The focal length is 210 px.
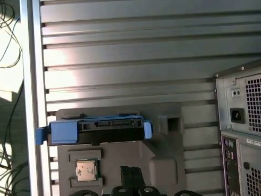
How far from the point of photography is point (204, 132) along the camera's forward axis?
0.385 m

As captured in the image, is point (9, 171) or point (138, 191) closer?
point (138, 191)

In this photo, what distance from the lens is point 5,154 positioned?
113.8cm

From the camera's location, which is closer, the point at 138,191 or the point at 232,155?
the point at 138,191

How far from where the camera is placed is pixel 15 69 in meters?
1.158

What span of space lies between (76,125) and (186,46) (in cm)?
26.6

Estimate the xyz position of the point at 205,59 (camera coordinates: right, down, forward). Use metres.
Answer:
(0.136, -0.069, 0.391)

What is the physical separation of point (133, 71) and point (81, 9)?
14.5cm

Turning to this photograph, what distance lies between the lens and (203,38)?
392mm

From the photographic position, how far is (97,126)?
21.5cm

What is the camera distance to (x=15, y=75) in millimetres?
1157

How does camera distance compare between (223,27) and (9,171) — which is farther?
(9,171)

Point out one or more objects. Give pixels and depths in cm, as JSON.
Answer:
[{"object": "disk", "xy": [98, 130], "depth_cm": 21.5}, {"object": "small square chip", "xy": [86, 169], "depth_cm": 34.4}, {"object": "grey moulded tray", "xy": [159, 158], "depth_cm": 23.4}]

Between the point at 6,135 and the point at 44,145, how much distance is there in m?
0.967

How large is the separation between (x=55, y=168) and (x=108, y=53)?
0.223 meters

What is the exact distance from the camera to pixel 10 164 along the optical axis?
113.9 centimetres

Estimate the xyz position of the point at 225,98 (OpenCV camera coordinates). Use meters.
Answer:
(0.165, 0.000, 0.376)

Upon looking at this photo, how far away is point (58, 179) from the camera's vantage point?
358 millimetres
